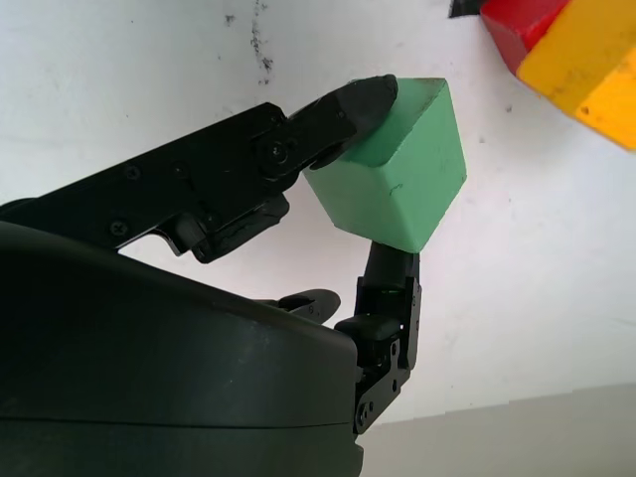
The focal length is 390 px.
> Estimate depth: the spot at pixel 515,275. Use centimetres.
39.3 cm
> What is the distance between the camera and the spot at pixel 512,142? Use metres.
0.278 m
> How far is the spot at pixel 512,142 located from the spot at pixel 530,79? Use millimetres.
108 mm
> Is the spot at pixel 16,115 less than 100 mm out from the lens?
no
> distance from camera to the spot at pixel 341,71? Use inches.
8.9 in
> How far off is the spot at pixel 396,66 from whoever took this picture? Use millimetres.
229 mm
